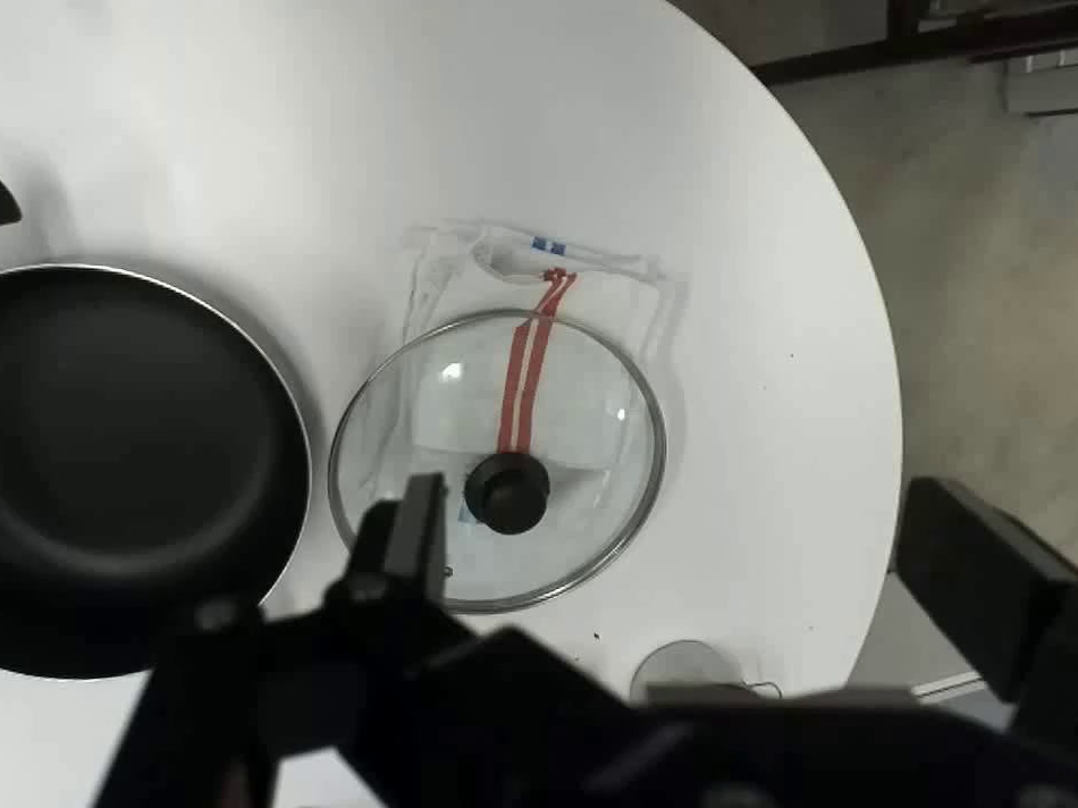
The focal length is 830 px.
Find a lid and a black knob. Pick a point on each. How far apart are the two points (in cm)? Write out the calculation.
Lid: pixel (508, 404), depth ≈ 59.5 cm
Black knob: pixel (508, 484), depth ≈ 58.0 cm
Gap across the image ≈ 5.6 cm
Depth gap = 59.5 − 58.0 = 1.5 cm
Distance = √(gap across the image² + depth gap²) = √(5.6² + 1.5²) = 5.8 cm
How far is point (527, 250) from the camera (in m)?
0.585
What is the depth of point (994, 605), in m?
0.131
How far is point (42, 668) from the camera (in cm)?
50.4
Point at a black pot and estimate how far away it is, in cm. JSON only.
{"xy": [70, 452], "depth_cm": 56.0}
